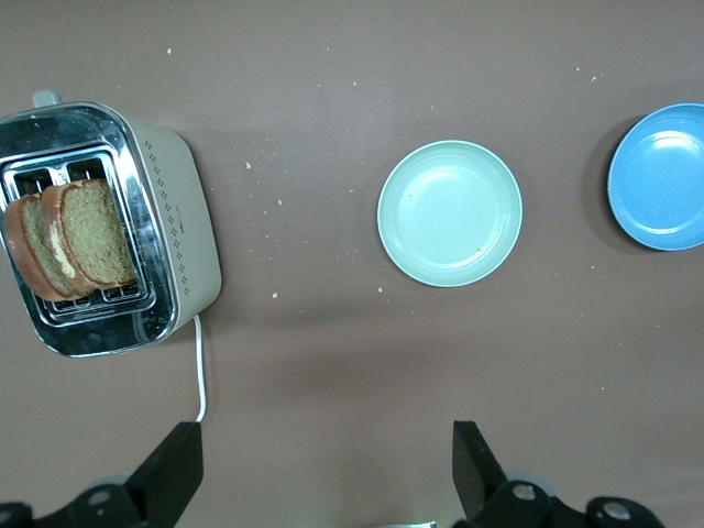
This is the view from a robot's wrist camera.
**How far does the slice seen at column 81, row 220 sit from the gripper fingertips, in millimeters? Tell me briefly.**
Estimated at 350 mm.

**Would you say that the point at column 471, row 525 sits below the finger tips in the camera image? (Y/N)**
Y.

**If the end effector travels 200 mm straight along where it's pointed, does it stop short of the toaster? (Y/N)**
Y

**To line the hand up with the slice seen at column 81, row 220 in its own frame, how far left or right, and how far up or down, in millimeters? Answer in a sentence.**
The gripper should go 244 mm left and 86 mm up.

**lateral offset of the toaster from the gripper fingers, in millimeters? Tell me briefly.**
About 272 mm left.

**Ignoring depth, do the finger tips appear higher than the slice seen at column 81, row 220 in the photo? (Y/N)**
N.

